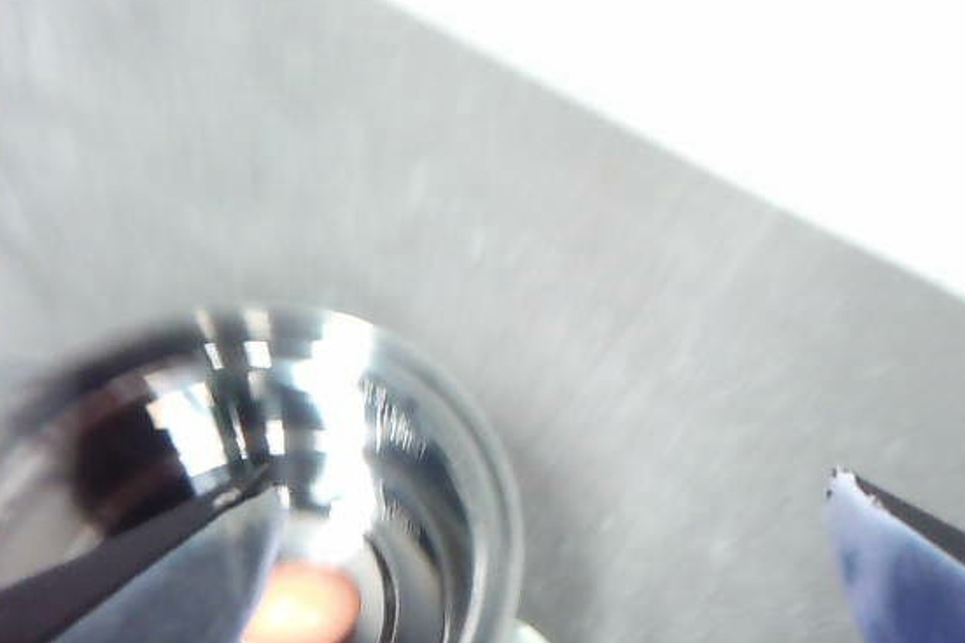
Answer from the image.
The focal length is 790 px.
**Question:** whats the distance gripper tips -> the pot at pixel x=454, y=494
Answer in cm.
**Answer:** About 24.9 cm

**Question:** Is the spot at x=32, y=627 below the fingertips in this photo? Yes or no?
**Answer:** Yes

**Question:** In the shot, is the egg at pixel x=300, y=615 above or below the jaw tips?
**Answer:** Below

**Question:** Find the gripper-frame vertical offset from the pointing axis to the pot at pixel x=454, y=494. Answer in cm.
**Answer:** Down 13.3 cm

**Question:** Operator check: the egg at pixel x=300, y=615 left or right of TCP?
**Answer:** Left

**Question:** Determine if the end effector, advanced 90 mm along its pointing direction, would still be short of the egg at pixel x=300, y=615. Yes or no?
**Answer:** Yes

